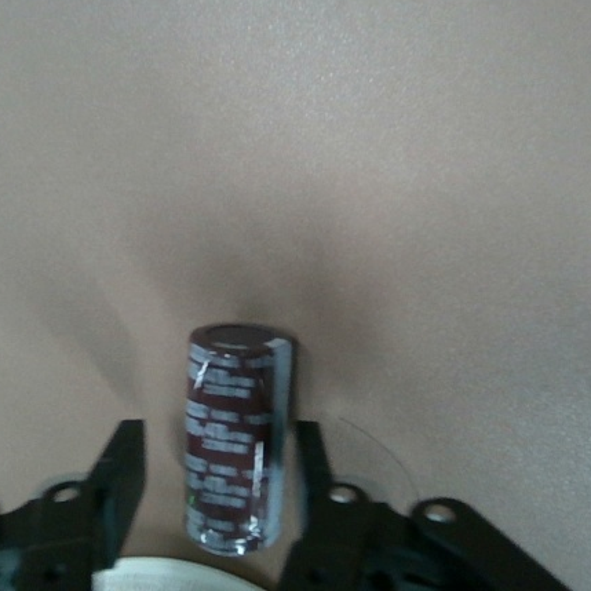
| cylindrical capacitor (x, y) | (234, 436) |
